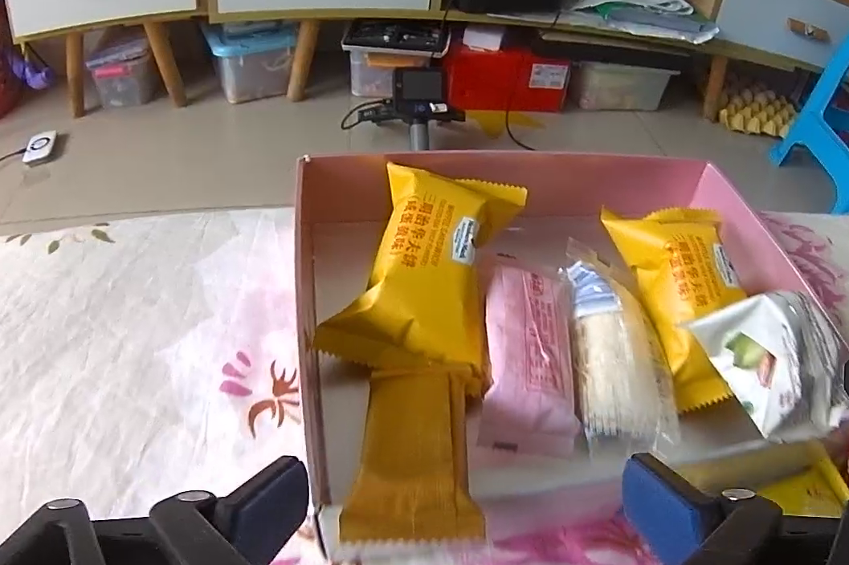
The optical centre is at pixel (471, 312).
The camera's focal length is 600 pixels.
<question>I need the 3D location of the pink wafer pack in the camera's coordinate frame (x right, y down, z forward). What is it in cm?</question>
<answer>(2.3, 3.4, 22.8)</answer>
